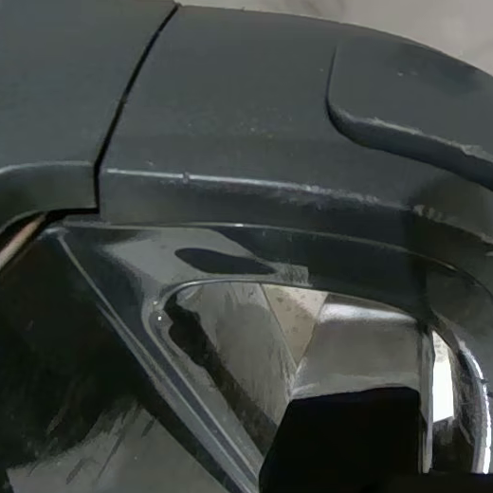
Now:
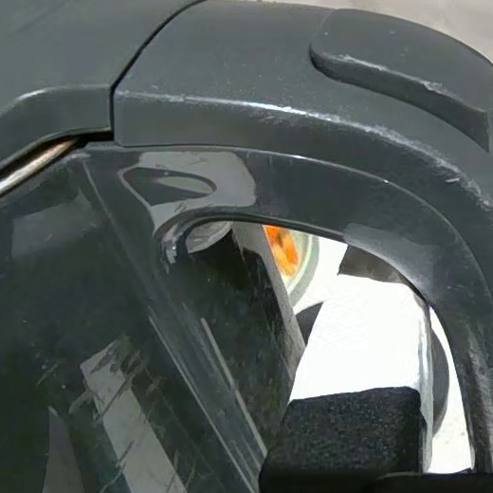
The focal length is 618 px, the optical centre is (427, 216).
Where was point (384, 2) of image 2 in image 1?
out of view
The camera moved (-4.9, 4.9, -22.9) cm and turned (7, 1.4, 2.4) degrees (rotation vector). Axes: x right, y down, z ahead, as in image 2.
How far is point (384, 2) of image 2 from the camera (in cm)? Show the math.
Same point in image 1: out of view, so can't triangulate
Estimated depth ~ 48.5 cm
